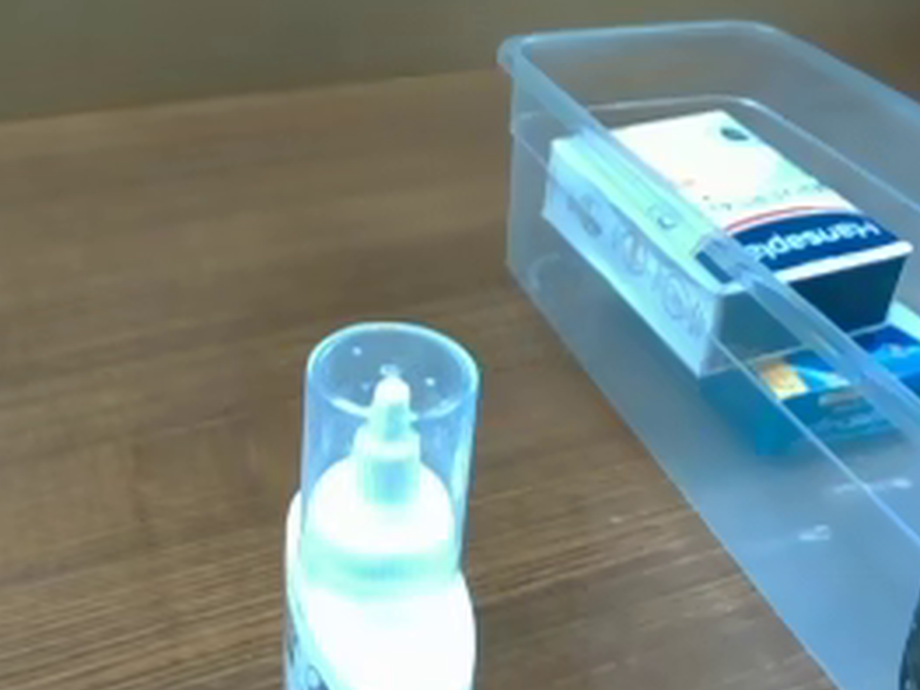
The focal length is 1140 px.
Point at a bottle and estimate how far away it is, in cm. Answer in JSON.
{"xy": [390, 387], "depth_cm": 19.0}
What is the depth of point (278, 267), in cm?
48.6
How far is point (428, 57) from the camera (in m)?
0.675
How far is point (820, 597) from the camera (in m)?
0.311
